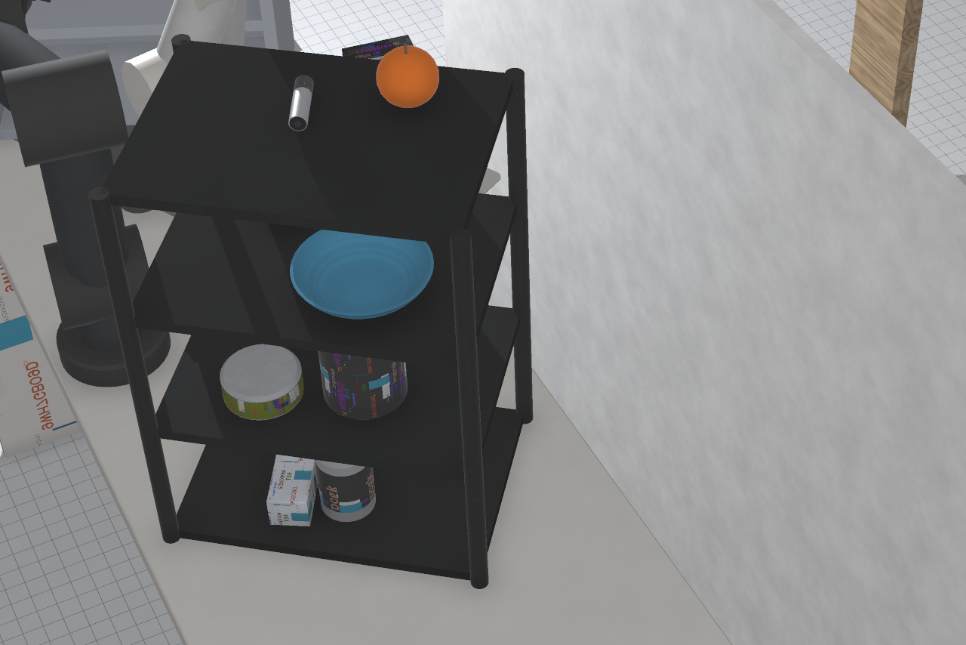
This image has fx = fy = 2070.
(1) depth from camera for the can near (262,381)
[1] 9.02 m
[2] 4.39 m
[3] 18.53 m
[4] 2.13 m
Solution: 4
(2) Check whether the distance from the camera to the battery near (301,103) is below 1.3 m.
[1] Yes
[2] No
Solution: 2
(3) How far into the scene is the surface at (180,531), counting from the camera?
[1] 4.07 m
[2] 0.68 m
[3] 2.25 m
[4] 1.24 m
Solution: 3
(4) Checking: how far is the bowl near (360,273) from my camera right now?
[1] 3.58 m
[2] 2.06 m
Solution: 2
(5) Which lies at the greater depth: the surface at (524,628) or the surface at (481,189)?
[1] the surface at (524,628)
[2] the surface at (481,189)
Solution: 2
